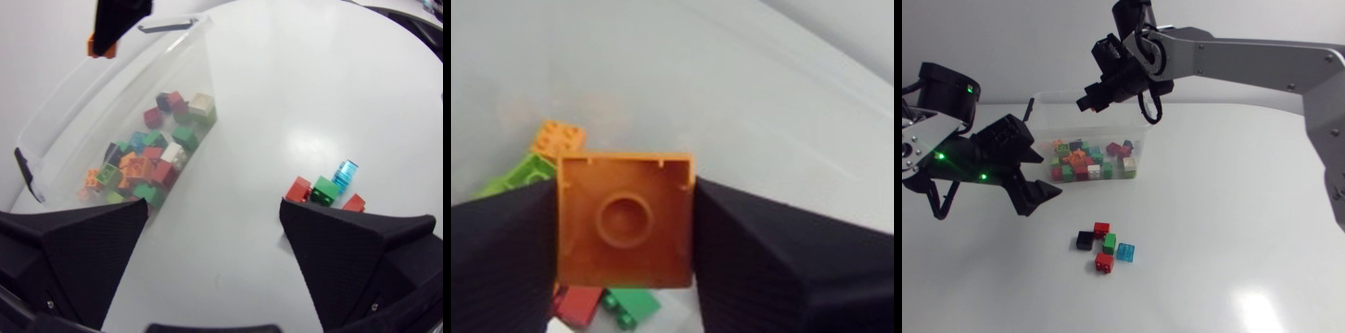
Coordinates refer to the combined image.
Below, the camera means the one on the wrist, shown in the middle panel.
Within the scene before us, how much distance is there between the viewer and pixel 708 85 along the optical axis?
0.235 m

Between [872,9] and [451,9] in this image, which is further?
[872,9]

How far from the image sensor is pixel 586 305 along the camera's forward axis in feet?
0.872

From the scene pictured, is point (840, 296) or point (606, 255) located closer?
point (840, 296)

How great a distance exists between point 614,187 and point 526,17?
0.610 ft

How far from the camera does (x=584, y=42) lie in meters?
0.268

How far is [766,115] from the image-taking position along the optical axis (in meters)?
0.225

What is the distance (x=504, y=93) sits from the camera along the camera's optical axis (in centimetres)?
27.3

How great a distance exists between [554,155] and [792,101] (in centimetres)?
16.7

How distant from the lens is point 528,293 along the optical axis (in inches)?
3.03

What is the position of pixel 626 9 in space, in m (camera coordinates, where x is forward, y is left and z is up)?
(0.234, 0.024, 0.084)

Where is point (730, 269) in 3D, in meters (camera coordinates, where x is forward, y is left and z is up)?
(0.078, -0.010, -0.018)

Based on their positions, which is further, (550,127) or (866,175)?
(550,127)

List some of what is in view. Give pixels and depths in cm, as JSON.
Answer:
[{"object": "square orange duplo brick", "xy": [628, 219], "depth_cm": 10.4}]

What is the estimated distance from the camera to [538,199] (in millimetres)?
83

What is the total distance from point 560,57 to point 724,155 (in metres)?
0.124

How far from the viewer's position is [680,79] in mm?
244

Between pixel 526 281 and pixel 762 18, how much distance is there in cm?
47.5
